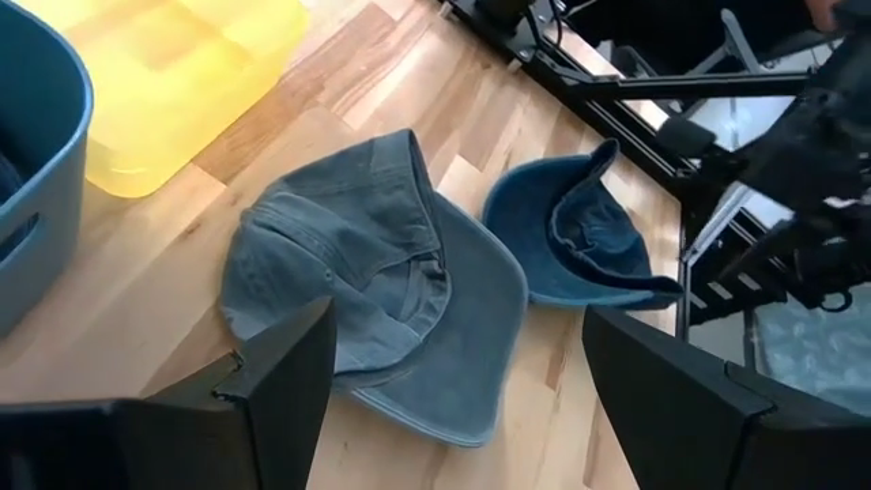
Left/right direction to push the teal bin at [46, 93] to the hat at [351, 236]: right.
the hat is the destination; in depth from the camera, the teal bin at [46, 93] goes farther
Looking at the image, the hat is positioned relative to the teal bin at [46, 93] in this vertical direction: down.
